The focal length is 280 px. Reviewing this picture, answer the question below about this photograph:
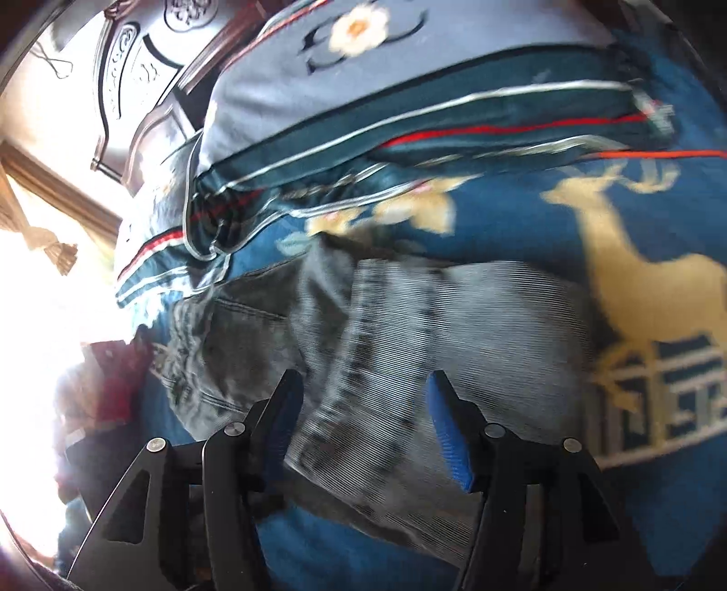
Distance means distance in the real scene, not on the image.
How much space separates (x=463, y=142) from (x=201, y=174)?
1.355 feet

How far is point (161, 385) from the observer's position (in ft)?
1.29

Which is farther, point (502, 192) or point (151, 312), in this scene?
point (151, 312)

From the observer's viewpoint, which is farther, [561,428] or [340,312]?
[340,312]

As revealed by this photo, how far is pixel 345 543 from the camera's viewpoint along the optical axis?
0.535 ft

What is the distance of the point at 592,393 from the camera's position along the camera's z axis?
0.12 meters

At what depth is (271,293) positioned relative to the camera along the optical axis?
11.07 inches

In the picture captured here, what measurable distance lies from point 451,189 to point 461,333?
0.439ft

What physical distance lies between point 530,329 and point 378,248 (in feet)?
0.49

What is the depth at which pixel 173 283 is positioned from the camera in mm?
495

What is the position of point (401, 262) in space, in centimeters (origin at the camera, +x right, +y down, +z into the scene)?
(3.2, -3.2, 22.1)

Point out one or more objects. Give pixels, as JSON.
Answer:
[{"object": "dark headboard", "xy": [136, 82]}]

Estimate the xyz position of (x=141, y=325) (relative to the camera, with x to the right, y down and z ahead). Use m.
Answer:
(-0.527, 0.054, 0.518)

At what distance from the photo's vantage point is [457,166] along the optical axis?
0.23m

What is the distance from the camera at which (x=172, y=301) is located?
1.627 feet

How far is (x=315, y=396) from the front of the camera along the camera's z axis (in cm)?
22.6

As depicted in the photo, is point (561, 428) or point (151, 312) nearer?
point (561, 428)

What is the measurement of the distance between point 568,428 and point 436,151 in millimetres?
260
